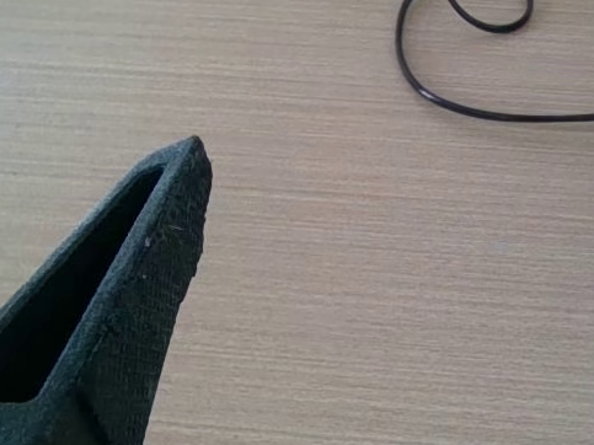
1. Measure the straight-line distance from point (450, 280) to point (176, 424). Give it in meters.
0.110m
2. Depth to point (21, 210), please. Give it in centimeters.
35.3cm
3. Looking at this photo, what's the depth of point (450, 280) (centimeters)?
30.1cm
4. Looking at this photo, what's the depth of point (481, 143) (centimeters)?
34.1cm
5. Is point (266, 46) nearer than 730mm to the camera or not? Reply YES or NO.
YES
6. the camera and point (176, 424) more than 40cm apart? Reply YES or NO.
NO
